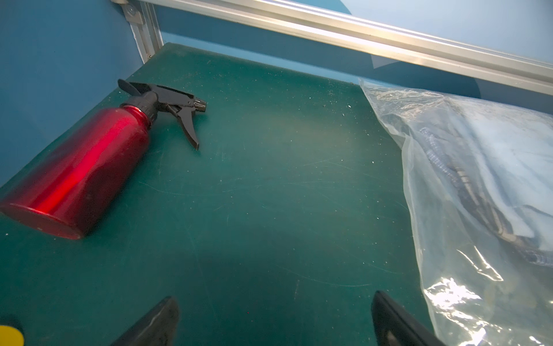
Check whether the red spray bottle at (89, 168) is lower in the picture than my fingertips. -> No.
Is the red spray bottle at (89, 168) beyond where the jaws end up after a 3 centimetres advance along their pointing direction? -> yes
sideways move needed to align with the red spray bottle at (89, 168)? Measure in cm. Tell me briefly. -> About 14.4 centimetres left.
